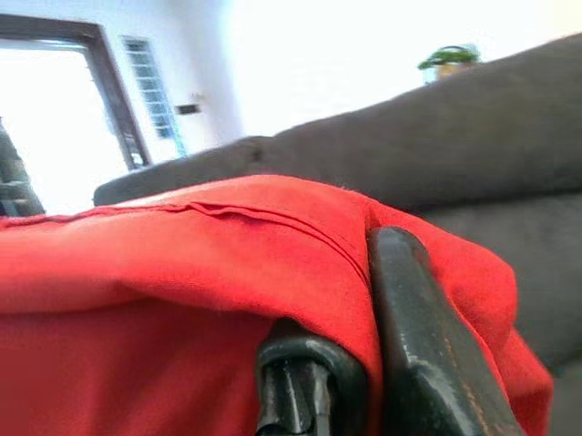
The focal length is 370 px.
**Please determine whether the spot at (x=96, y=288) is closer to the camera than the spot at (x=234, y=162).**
yes

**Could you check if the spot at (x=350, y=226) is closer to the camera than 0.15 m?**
yes

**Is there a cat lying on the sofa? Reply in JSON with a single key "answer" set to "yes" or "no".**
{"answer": "no"}

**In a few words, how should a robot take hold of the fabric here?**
Pinch a fold gently but firmly

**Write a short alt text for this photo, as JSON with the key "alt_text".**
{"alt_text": "Black gripper fingers against a red cloth, with a dark grey sofa and a bright white wall behind"}

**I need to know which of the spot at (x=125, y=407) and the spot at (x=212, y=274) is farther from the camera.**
the spot at (x=125, y=407)

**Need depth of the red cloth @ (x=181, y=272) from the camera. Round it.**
0.06 m

